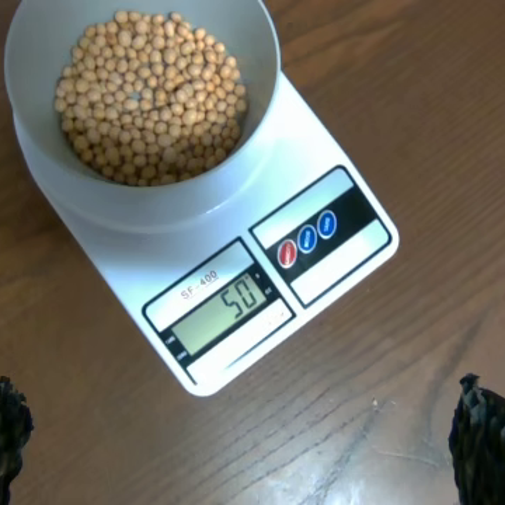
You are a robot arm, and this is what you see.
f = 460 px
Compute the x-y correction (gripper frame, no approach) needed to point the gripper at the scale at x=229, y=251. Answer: 0.3 in left / 1.5 in down
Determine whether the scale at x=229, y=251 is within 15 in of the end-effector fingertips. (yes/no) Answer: yes
